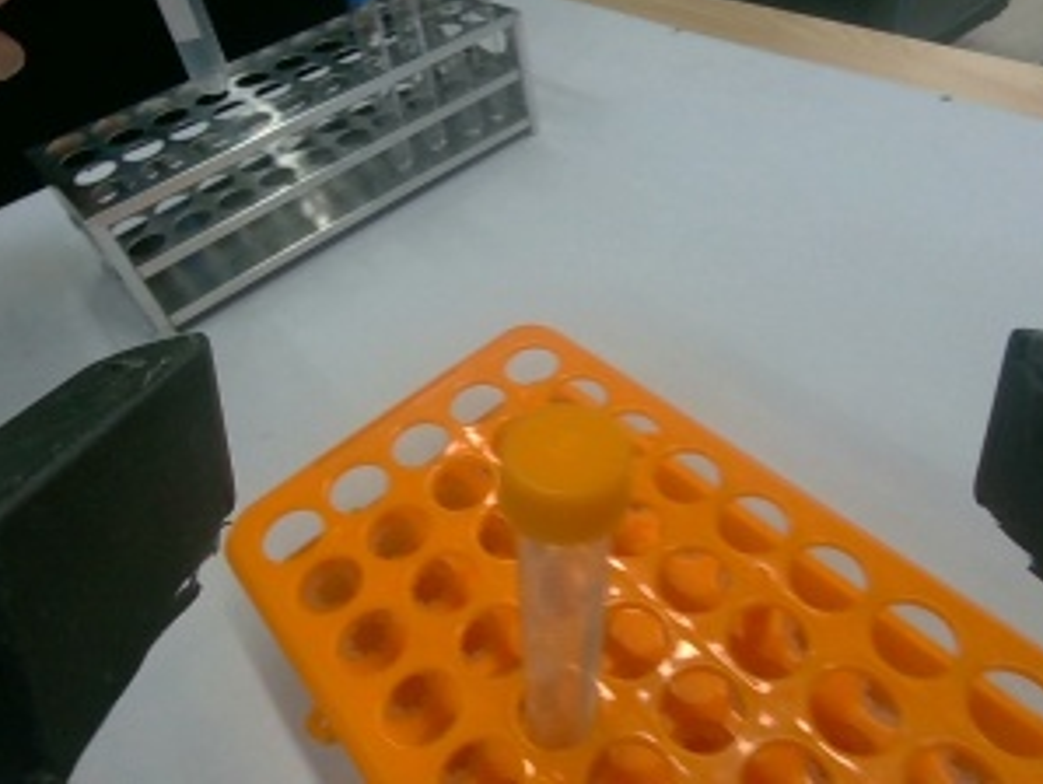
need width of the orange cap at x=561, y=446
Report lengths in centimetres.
Approx. 1.9 centimetres

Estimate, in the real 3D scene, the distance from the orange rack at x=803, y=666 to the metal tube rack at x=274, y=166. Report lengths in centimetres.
Approx. 33.9 centimetres

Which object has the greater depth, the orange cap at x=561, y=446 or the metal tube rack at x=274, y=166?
The metal tube rack

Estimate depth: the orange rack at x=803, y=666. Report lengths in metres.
Approx. 0.167 metres

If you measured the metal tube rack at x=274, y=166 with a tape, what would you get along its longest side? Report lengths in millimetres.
Approx. 242 millimetres

